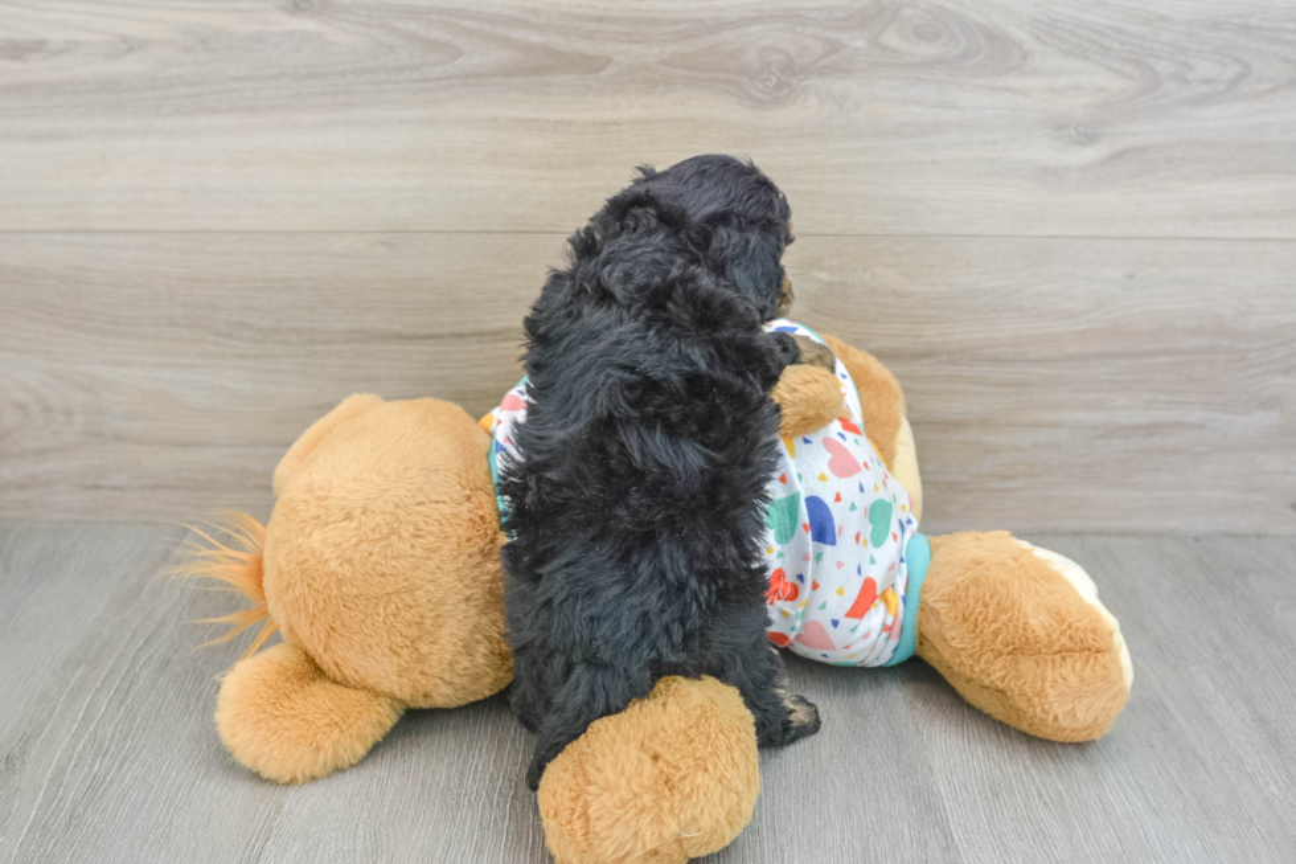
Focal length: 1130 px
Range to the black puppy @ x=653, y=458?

44.7 cm

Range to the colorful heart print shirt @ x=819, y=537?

52.7 cm

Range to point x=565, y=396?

46.4 cm

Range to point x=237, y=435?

70.2 cm

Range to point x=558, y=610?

46.6 cm

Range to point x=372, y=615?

51.8 cm

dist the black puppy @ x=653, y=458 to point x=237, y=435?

36.2 cm

